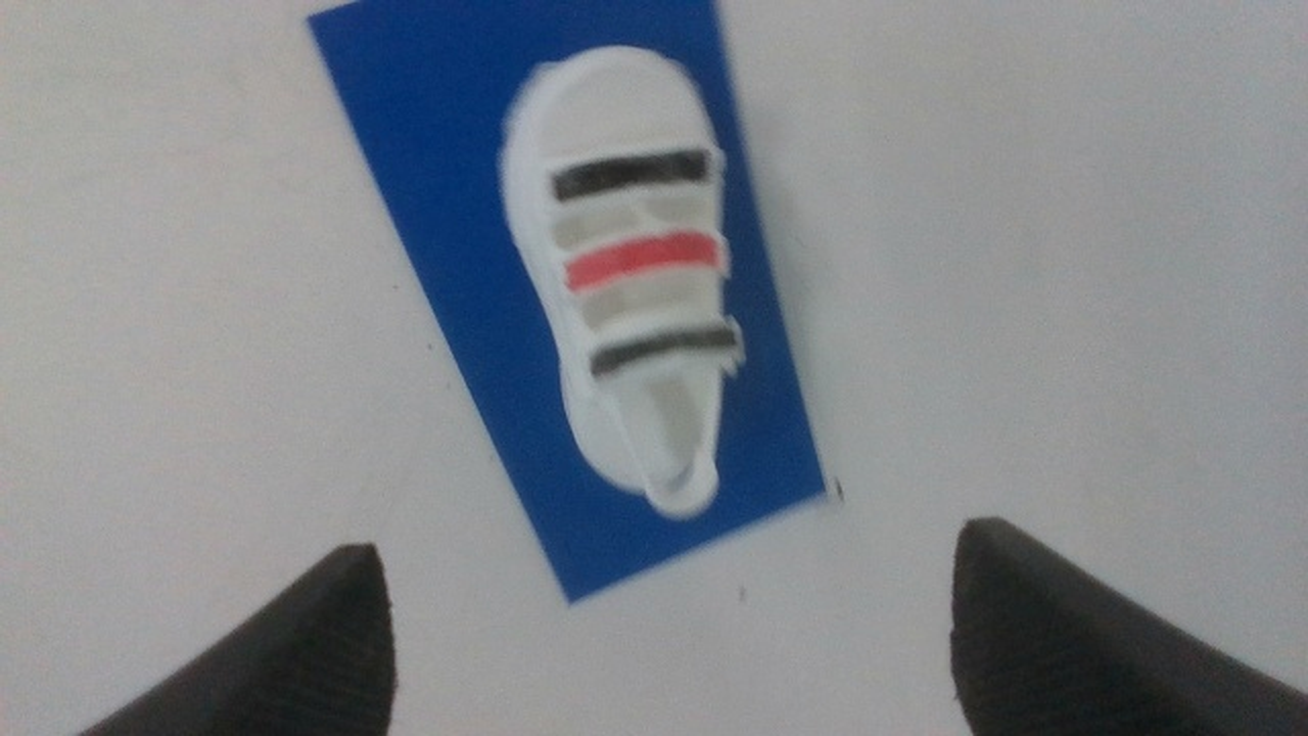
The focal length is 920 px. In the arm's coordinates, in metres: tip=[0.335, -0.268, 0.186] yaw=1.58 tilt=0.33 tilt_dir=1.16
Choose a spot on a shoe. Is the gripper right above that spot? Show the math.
Shoe: at (628, 287)
Going straight down, the gripper lands at: (490, 220)
Offset right in the picture ~ 0.025 m
Offset up in the picture ~ -0.004 m
Picture right, in the arm's axes = (cos(yaw), sin(yaw)) = (cos(1.58), sin(1.58)) = (-0.009, 1.000)
Picture up, in the arm's axes = (-sin(yaw), cos(yaw)) = (-1.000, -0.009)
Move = offset right * picture right + offset up * picture up = 0.025 * (-0.009, 1.000) + (-0.004) * (-1.000, -0.009) = (0.004, 0.025) m
Target = tip + move = (0.335, -0.268) + (0.004, 0.025) = (0.339, -0.243) m
Length of the move = sqrt(0.004**2 + 0.025**2) = 0.025 m
Lined up (within 0.02 m)? 0.025 >= 0.02, so no
